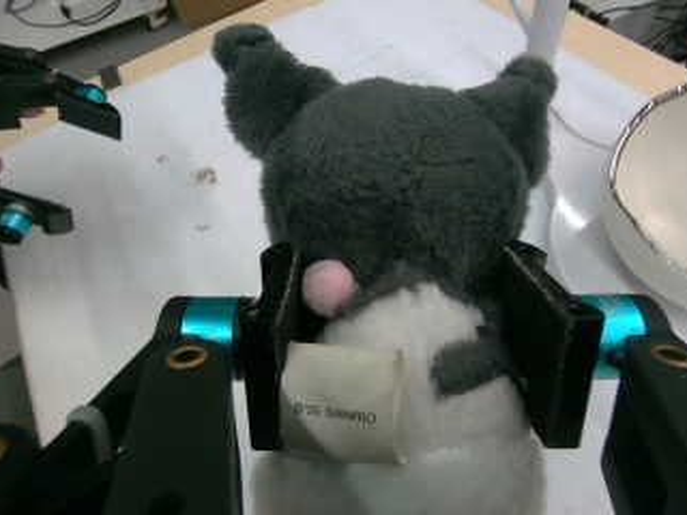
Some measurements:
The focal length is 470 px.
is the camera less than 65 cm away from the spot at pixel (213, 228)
Yes

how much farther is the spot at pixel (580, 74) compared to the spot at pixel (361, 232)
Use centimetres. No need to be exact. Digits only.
32

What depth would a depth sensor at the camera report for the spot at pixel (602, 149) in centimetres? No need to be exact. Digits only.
33

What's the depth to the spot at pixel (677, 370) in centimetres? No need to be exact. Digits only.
6

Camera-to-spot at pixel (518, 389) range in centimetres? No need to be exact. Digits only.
8

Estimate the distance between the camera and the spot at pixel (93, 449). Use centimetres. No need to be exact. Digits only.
6

